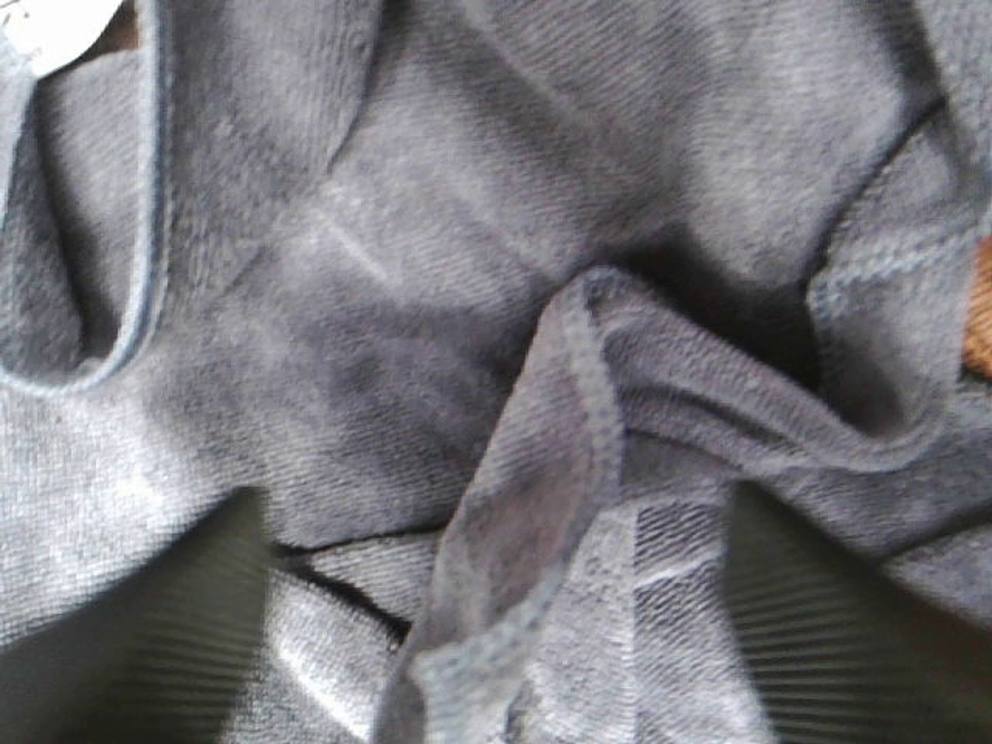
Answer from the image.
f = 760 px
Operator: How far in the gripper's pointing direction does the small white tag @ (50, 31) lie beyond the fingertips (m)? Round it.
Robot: It's 0.04 m.
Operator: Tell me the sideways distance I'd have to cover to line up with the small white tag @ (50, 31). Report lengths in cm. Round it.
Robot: Close to 8 cm left.
